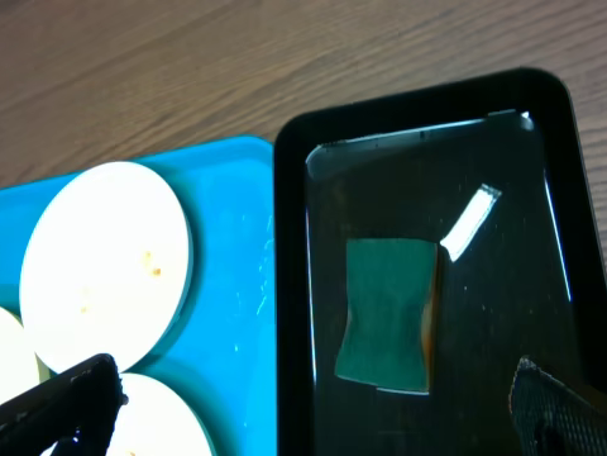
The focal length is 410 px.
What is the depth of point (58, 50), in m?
0.480
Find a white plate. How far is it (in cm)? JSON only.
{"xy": [108, 253], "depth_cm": 37.1}
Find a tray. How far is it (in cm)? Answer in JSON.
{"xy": [211, 359], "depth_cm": 31.8}
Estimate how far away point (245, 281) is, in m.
0.323
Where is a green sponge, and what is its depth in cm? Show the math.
Location: (386, 354)
Opposite edges: (381, 388), (392, 240)
Span in the image = sqrt((392 - 381)**2 + (388 - 240)**2) = 148 px
True span ~ 9.0 cm
Depth = focal length * true span / span in the image = 410 * 9.0 / 148 = 24.9 cm
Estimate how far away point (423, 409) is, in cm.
25.7
